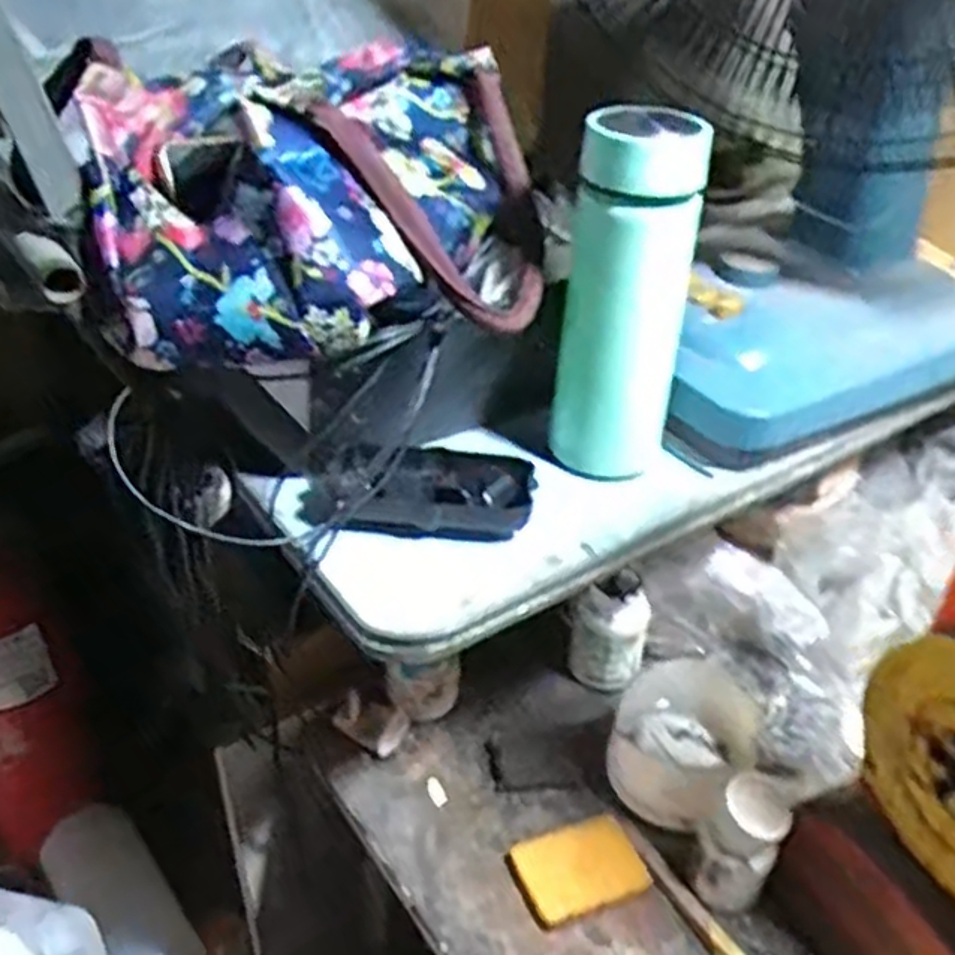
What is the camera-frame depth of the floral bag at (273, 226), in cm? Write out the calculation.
Edge pixels: (86, 211), (537, 211)
Real span across the view: about 23.7 cm
Apparent span = 537 - 86 = 451 px
Focal length: about 950 px
Depth = focal length * real span / apparent span = 950 * 23.7 / 451 = 49.9 cm
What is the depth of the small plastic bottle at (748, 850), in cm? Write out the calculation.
Edge pixels: (769, 779), (706, 905)
Real span across the view: about 7.9 cm
Apparent span = sqrt((769 - 706)^2 + (905 - 779)^2) = 141 px
Depth = focal length * real span / apparent span = 950 * 7.9 / 141 = 53.2 cm
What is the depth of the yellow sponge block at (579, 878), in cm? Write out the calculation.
Edge pixels: (520, 890), (634, 845)
Real span across the view: about 7.2 cm
Apparent span = sqrt((634 - 520)^2 + (890 - 845)^2) = 123 px
Depth = focal length * real span / apparent span = 950 * 7.2 / 123 = 55.6 cm
